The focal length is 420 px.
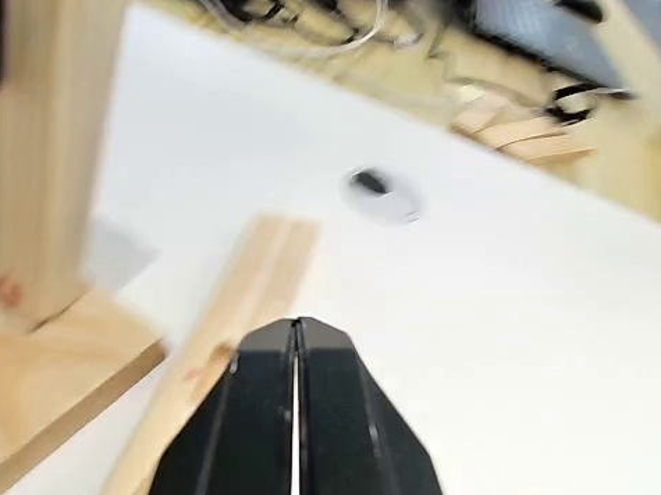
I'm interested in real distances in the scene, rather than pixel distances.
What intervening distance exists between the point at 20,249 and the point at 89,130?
4.7 cm

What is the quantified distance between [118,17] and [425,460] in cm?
12.1

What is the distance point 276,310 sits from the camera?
18.6 cm

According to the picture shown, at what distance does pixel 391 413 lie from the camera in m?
0.067

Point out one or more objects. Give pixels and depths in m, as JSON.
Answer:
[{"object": "loose leg", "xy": [228, 305], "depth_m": 0.179}]

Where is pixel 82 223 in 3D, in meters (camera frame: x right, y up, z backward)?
(-0.083, 0.008, -0.138)

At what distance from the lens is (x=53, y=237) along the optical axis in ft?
0.421

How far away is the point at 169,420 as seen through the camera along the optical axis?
14.0 centimetres

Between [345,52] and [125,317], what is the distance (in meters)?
0.396

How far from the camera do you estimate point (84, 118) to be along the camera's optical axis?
11.5 cm

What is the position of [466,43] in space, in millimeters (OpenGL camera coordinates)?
(175, 261, -608)

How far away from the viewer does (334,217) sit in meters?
0.276

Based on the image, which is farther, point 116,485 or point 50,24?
point 116,485

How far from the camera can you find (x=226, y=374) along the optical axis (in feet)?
0.239

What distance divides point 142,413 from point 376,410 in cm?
12.6

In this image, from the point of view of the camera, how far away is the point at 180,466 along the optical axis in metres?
0.056

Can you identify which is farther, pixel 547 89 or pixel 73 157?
pixel 547 89
